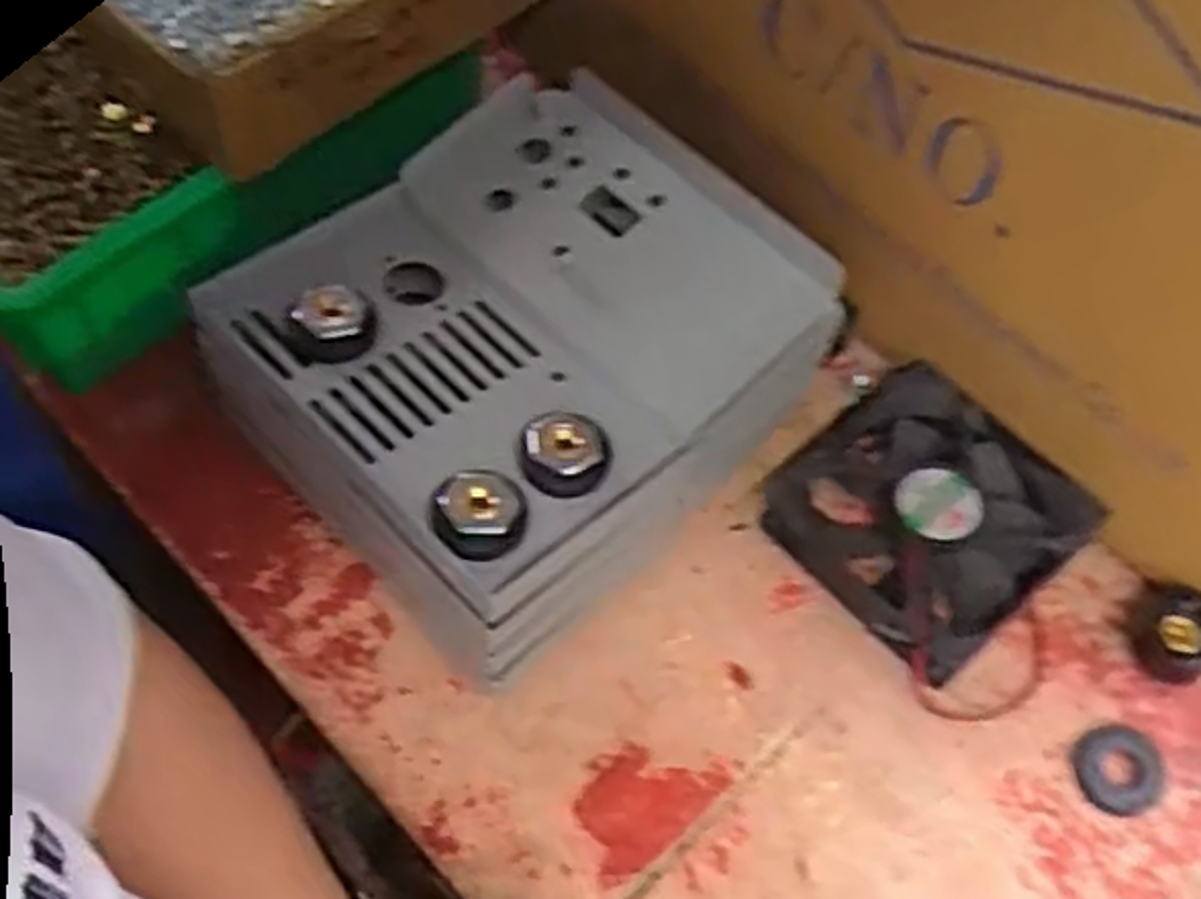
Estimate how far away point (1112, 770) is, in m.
0.433
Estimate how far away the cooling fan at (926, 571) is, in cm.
47.3
